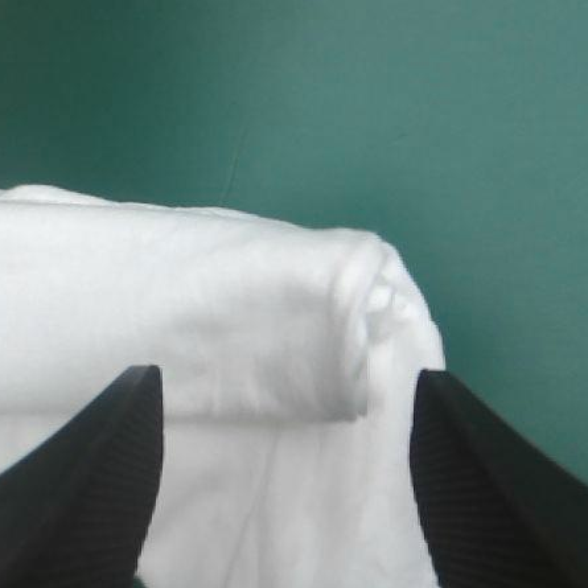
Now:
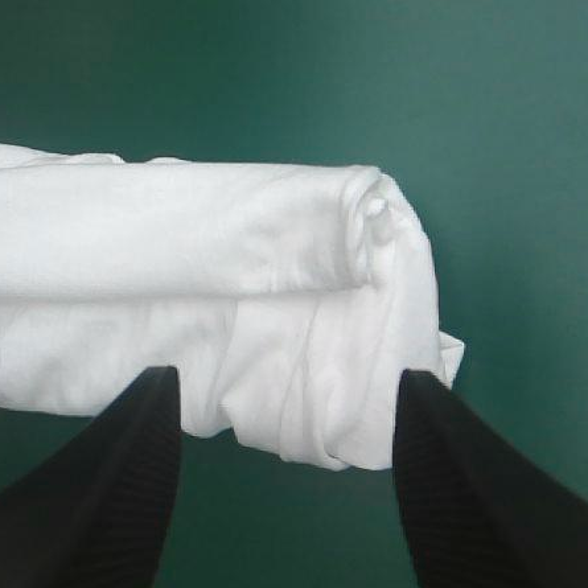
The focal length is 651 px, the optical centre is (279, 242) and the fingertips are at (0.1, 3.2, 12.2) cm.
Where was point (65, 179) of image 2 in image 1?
out of view
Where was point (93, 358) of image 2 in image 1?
out of view
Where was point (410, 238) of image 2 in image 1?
[415, 334]
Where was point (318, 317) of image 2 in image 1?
[281, 446]
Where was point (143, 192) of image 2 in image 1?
[7, 251]
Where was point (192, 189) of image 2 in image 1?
[85, 251]
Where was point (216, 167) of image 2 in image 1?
[121, 215]
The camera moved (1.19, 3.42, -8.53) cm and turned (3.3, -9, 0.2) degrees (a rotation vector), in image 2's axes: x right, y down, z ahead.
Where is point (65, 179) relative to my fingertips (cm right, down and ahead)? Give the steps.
Same point in image 1: out of view, so can't triangulate
Depth by eye ≈ 28.3 cm
Right of the camera = (x − centre x) × depth / focal length = (65 − 279) × 28.3 / 651 = -9.3 cm
Down from the camera = (y − centre y) × depth / focal length = (179 − 242) × 28.3 / 651 = -2.7 cm
From the fingertips = (right, down, depth) − fingertips = (-9.3, -2.7, 28.3) − (0.1, 3.2, 12.2) = (-9.4, -5.9, 16.1) cm
If I closed now, would that point be between the fingertips? no
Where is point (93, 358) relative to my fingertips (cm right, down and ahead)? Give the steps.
Same point in image 1: out of view, so can't triangulate
Depth by eye ≈ 29.5 cm
Right of the camera = (x − centre x) × depth / focal length = (93 − 279) × 29.5 / 651 = -8.4 cm
Down from the camera = (y − centre y) × depth / focal length = (358 − 242) × 29.5 / 651 = 5.3 cm
From the fingertips = (right, down, depth) − fingertips = (-8.4, 5.3, 29.5) − (0.1, 3.2, 12.2) = (-8.5, 2.1, 17.3) cm
If I closed now, would that point be between the fingertips? no
